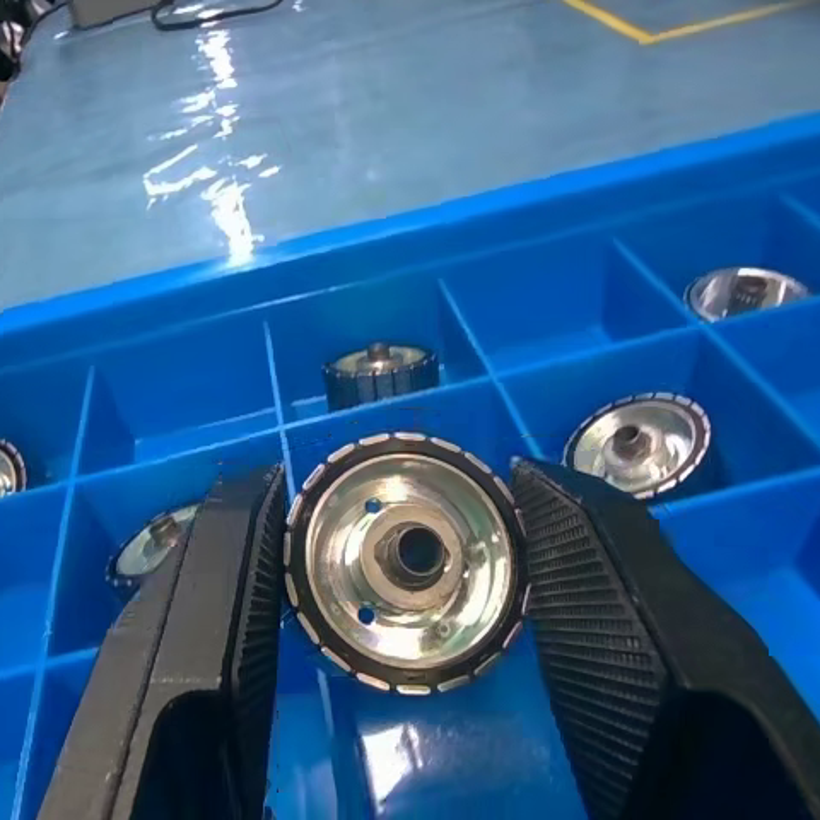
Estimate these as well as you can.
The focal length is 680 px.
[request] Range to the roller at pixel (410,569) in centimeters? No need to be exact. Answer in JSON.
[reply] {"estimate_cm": 9}
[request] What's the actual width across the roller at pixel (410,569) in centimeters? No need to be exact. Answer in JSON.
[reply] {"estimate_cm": 3}
